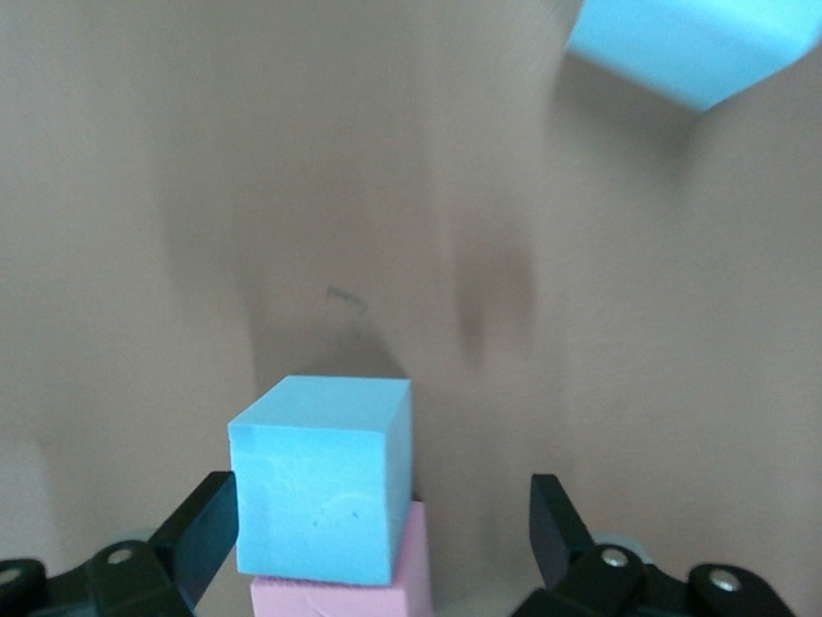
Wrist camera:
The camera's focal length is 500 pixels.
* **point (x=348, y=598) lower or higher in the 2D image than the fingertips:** Lower.
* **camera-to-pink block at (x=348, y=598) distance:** 18.2 centimeters.
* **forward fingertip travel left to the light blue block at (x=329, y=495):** 1.1 centimeters.
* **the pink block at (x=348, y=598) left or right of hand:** Left.
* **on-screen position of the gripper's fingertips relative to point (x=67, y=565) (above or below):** Above.
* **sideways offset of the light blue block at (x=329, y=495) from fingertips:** Left by 2.0 centimeters.
